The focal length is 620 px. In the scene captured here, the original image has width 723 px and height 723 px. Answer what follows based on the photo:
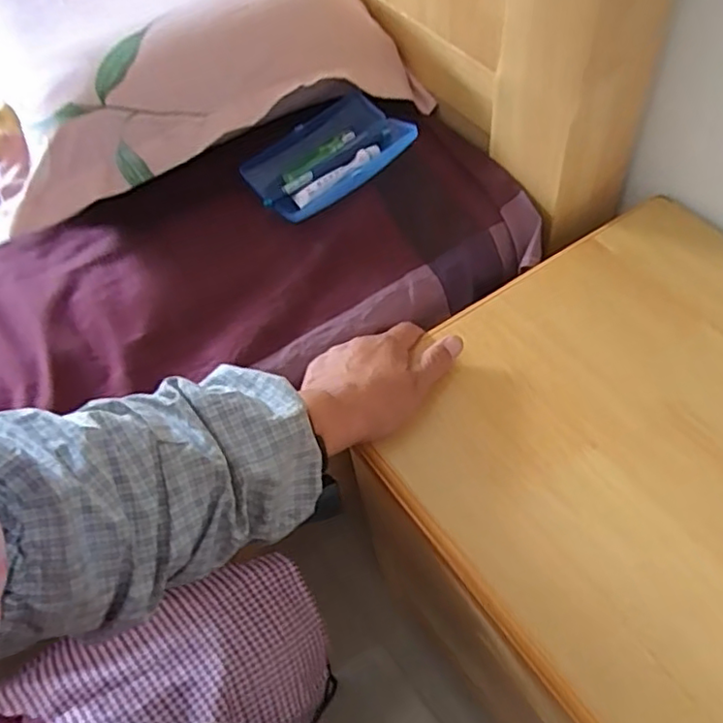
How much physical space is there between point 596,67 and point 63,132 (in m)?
0.447

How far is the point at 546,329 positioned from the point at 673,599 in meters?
0.227

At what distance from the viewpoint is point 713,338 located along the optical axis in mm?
484

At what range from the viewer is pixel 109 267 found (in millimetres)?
588

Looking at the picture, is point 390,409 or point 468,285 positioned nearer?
point 390,409

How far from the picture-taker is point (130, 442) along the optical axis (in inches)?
13.33

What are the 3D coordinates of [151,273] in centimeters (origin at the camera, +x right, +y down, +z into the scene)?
(-18.7, -7.5, 58.3)

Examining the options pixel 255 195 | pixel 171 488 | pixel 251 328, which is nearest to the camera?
pixel 171 488

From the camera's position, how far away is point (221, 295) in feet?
1.832

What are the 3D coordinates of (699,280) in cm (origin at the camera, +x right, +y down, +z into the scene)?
(28.7, -6.6, 52.0)

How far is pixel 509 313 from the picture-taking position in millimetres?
518

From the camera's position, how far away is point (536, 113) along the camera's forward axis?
1.838ft

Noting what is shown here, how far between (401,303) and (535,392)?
14.9 centimetres

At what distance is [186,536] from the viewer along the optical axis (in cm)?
33.8

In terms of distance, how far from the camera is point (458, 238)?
1.904 feet

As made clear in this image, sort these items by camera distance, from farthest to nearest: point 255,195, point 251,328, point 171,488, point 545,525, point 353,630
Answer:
1. point 353,630
2. point 255,195
3. point 251,328
4. point 545,525
5. point 171,488

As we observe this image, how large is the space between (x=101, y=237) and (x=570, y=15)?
447mm

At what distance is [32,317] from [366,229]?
305 millimetres

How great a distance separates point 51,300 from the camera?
572 millimetres

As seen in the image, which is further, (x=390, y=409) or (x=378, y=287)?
(x=378, y=287)

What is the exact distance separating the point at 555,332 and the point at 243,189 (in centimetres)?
33.0

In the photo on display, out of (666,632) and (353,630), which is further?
(353,630)

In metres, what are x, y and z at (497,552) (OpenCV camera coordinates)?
(0.094, 0.132, 0.408)
